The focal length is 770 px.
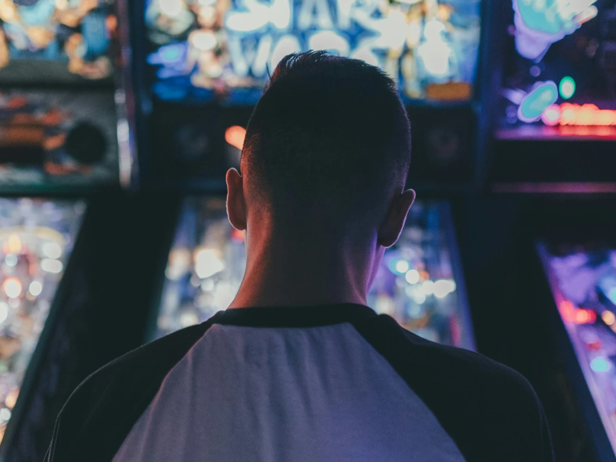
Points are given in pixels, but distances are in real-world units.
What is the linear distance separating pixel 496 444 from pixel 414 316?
120 cm

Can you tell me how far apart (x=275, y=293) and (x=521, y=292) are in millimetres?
1671

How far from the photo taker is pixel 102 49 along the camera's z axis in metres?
2.16

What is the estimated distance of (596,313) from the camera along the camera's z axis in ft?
6.95

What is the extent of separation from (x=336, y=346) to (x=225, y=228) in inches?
56.8

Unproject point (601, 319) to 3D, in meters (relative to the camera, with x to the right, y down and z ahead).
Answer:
(0.80, 0.24, 2.10)

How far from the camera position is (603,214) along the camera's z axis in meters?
2.39

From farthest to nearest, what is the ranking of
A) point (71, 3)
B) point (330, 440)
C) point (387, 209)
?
point (71, 3), point (387, 209), point (330, 440)

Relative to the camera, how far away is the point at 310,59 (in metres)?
1.11

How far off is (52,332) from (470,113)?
4.25 ft

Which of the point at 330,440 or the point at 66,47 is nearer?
the point at 330,440

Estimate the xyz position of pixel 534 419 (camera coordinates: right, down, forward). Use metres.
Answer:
(0.28, 0.23, 0.94)

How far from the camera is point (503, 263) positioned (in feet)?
8.14

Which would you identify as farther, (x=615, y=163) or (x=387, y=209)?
(x=615, y=163)

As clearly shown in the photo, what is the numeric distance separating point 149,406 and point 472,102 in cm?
156

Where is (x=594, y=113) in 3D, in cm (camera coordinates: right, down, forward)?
(80, -33, 217)

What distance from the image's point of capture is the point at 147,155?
7.30ft

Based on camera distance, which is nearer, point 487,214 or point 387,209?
point 387,209

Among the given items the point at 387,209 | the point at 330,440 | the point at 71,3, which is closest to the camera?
the point at 330,440

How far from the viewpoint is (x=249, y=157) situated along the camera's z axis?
41.3 inches

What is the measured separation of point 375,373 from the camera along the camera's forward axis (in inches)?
35.0

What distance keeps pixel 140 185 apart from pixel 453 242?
925 millimetres

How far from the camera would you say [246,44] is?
7.14 feet
